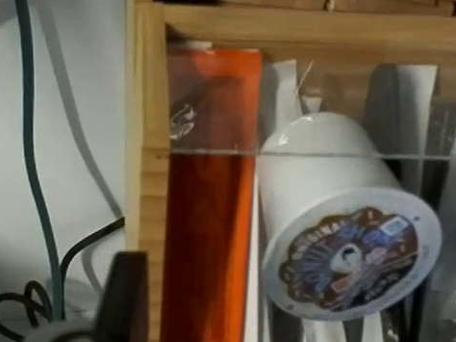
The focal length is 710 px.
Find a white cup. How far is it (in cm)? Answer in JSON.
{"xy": [353, 231], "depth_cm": 18.8}
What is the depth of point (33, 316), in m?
0.834
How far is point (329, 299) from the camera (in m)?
0.203
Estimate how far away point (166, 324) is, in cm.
23.1
